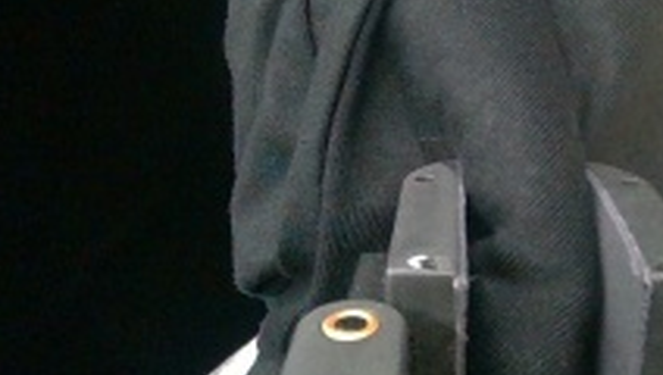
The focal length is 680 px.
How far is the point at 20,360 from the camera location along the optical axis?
3.299 ft

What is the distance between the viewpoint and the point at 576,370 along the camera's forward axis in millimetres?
87

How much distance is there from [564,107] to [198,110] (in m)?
0.865

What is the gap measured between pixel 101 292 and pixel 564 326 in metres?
0.981

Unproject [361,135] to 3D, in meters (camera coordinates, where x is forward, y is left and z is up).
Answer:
(0.121, -0.006, 0.009)

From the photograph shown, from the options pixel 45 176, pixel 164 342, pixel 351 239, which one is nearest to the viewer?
pixel 351 239

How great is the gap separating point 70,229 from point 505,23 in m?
0.917

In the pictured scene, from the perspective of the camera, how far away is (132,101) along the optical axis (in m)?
0.903

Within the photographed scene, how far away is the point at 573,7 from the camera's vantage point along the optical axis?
0.117 m

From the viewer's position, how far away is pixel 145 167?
0.945m

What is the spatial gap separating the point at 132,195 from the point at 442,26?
893 millimetres

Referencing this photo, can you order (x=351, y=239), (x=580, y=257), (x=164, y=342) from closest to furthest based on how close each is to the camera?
1. (x=580, y=257)
2. (x=351, y=239)
3. (x=164, y=342)

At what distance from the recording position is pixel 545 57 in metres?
0.105

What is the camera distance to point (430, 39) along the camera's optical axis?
0.108m

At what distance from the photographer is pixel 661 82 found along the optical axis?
128mm

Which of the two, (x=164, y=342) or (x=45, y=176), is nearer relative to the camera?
(x=45, y=176)

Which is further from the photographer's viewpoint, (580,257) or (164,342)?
(164,342)

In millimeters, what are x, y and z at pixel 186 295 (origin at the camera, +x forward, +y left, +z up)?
(1052, 205, -157)

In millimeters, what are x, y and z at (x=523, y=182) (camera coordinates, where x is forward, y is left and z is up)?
(94, -27, 1)

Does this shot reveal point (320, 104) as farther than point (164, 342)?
No

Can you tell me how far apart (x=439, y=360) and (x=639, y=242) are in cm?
2.8

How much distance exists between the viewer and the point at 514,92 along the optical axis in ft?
0.330
